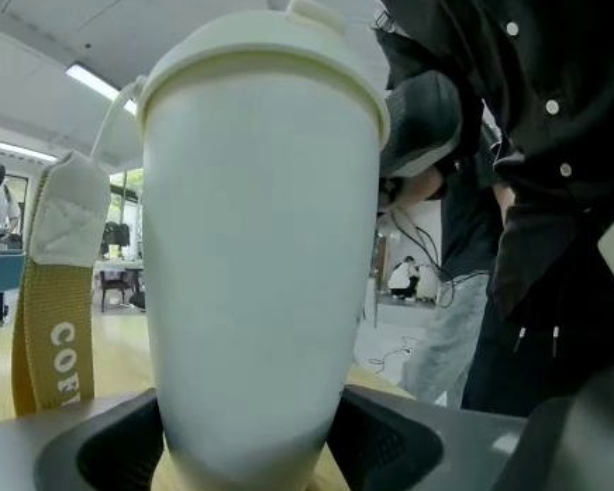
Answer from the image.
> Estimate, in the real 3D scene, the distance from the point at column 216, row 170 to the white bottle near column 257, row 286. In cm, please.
6.4 cm
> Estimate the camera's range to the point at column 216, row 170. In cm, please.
10.2 cm
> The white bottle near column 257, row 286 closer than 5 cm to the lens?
no
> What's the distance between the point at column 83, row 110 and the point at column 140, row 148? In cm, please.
143.1 cm
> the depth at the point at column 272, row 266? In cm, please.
10.6 cm
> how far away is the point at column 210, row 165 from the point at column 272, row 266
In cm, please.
6.2 cm
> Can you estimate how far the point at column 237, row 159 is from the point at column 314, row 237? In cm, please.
5.6 cm
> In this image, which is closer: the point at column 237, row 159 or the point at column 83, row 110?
the point at column 237, row 159
